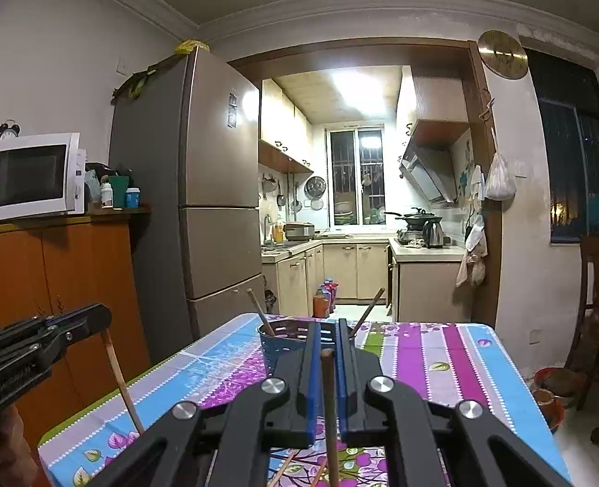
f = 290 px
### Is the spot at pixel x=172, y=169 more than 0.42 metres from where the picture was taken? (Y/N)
Y

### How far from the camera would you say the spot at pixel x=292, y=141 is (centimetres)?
roughly 283.7 centimetres

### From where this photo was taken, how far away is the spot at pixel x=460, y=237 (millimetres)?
roughly 2042 millimetres

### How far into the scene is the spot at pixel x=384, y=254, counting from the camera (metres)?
roughly 3.092 metres

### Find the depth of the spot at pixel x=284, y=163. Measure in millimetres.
roughly 2989 millimetres

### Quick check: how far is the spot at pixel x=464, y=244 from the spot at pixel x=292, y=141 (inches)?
roughly 76.0 inches

